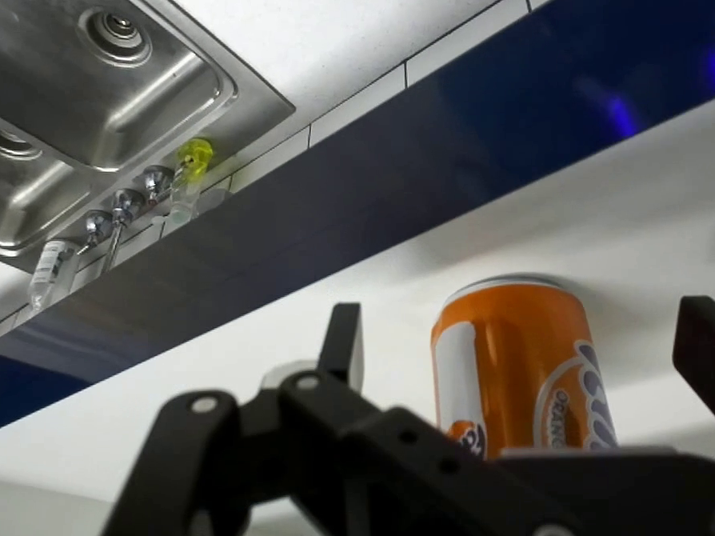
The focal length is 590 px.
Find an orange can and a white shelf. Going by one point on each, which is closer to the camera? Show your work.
Orange can: at (520, 367), depth ≈ 17.4 cm
White shelf: at (155, 374), depth ≈ 25.0 cm
Depths: 17.4 < 25.0
Answer: orange can
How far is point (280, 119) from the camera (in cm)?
96.6
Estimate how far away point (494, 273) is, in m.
0.196
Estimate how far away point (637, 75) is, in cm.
15.7
